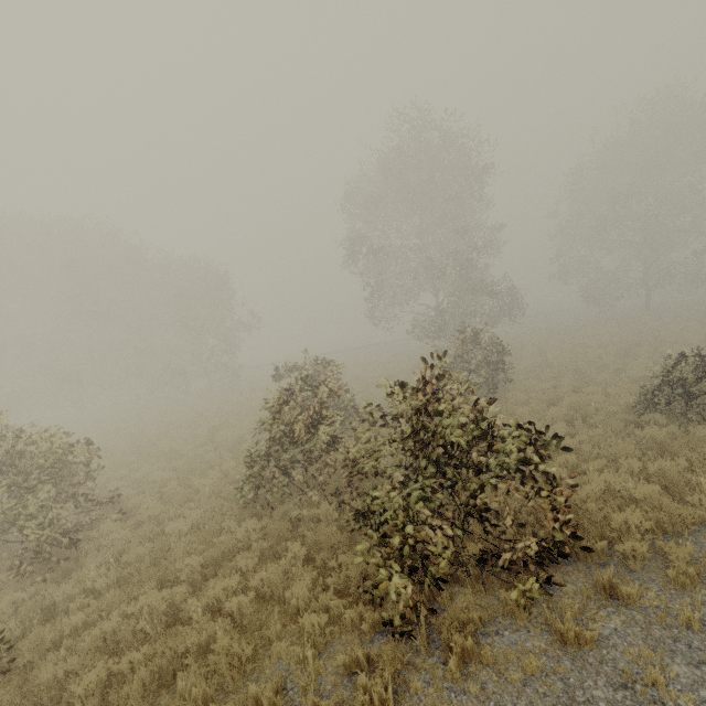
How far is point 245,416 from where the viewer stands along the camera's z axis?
63.9 feet

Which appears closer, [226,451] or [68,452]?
[68,452]

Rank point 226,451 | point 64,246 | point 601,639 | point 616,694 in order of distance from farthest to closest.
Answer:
1. point 64,246
2. point 226,451
3. point 601,639
4. point 616,694

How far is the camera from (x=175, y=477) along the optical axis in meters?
12.4

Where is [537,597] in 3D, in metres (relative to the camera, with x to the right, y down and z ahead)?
(2.29, 3.02, 4.37)

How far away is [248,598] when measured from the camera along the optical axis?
6078 mm

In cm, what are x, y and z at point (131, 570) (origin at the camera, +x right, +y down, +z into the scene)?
(-488, 480, 778)

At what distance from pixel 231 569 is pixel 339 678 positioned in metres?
3.46

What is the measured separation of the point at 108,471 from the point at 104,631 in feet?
28.2

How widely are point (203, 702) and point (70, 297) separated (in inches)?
1145

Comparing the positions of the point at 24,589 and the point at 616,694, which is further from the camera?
the point at 24,589

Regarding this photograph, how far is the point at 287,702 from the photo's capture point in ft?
14.7

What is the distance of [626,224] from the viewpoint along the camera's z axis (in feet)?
96.8

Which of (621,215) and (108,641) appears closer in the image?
(108,641)

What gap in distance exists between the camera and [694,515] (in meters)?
6.21

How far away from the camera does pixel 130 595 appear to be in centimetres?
676

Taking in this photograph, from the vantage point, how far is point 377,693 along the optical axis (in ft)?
13.5

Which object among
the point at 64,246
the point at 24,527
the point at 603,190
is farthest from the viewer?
the point at 603,190

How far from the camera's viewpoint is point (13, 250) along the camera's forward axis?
2720 cm

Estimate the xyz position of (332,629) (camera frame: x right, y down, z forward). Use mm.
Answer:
(-317, 4290, 5480)
